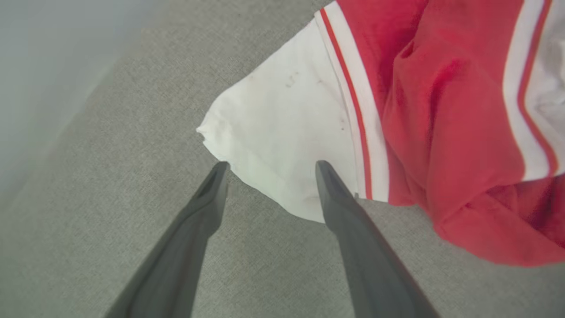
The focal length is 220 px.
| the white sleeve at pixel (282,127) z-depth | 159 mm |
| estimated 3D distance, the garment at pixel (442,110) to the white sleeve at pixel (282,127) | 96 mm |
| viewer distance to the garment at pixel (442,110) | 92 mm |
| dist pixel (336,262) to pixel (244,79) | 153 mm |
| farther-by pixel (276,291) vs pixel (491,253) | 72 mm |
